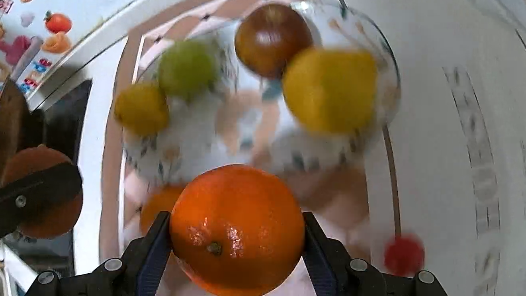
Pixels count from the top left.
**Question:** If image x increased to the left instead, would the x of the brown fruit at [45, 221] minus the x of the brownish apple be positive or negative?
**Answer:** Positive.

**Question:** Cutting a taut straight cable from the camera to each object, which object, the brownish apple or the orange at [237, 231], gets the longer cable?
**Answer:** The brownish apple.

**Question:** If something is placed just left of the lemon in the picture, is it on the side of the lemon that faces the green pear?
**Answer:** Yes.

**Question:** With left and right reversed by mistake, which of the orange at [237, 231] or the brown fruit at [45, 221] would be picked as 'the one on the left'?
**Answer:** The orange.

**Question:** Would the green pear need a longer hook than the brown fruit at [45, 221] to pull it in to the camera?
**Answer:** Yes.

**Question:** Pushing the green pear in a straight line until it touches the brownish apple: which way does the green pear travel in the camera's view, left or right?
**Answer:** Right.

